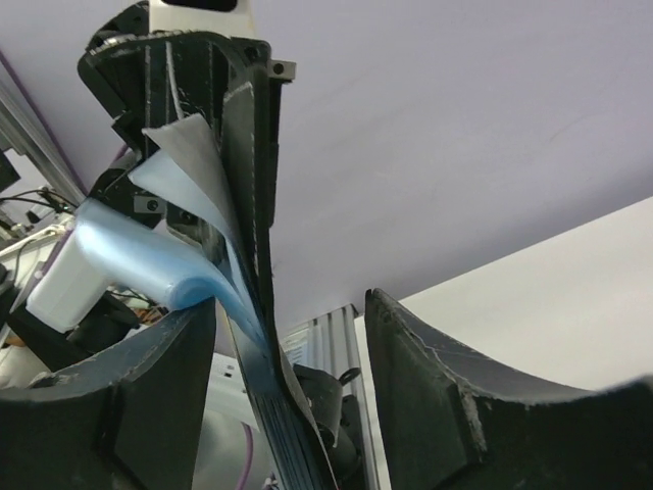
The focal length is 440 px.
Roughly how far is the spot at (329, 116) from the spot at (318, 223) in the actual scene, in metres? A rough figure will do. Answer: 0.18 m
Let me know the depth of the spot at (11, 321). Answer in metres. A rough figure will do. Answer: 0.43 m
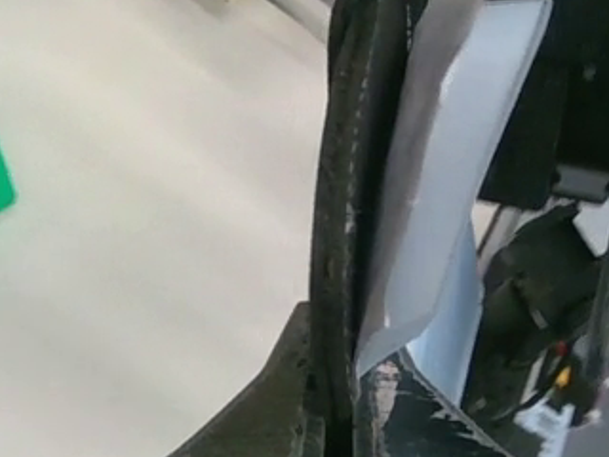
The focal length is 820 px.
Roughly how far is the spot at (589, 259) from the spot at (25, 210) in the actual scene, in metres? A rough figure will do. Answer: 0.41 m
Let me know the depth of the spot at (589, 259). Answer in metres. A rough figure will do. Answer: 0.58 m
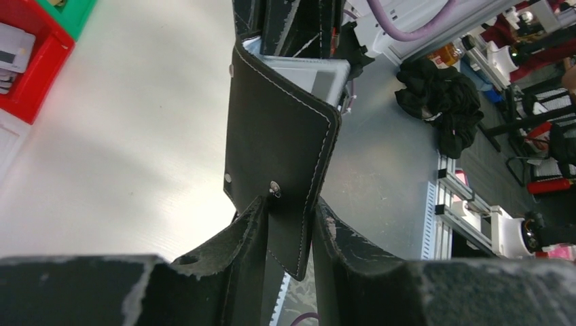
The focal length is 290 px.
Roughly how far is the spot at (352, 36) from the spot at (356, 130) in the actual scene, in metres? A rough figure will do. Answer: 0.23 m
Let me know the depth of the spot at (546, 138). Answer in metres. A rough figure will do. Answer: 3.48 m
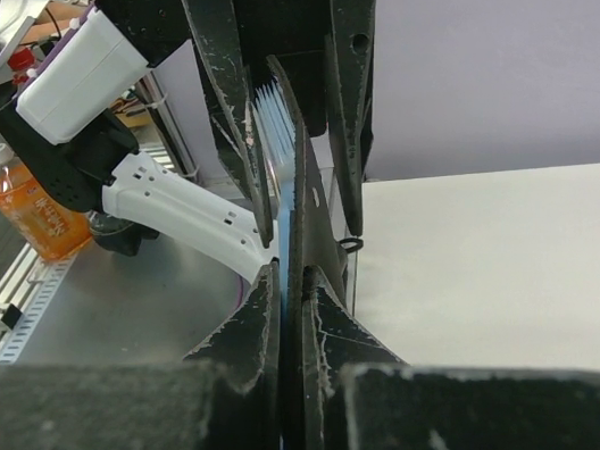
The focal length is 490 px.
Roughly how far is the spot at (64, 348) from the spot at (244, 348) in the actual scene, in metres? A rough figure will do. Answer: 0.69 m
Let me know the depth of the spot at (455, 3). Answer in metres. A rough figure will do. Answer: 0.61 m
